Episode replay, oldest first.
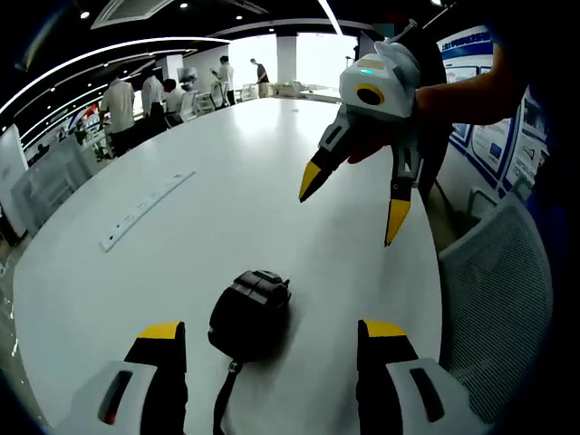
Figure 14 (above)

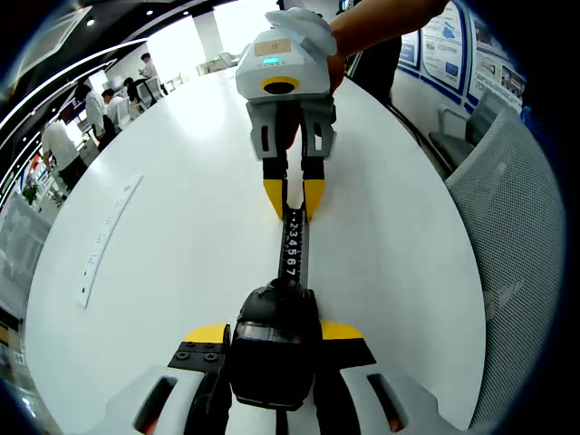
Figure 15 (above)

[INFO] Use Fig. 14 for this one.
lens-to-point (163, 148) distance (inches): 24
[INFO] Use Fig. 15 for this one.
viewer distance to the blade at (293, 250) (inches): 7
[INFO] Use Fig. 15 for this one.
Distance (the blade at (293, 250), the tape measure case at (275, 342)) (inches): 5
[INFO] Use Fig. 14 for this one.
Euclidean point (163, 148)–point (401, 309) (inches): 34
